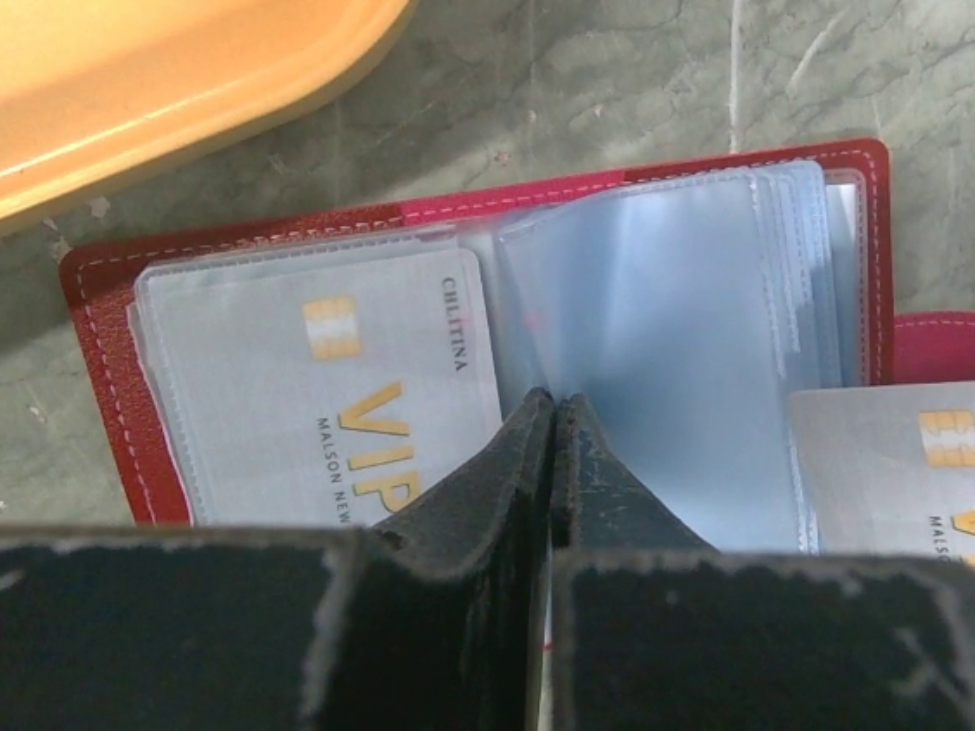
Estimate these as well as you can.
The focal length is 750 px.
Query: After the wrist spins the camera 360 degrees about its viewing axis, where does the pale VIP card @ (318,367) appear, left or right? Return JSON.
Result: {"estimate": "left"}
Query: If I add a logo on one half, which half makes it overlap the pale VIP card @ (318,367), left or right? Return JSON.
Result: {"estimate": "left"}
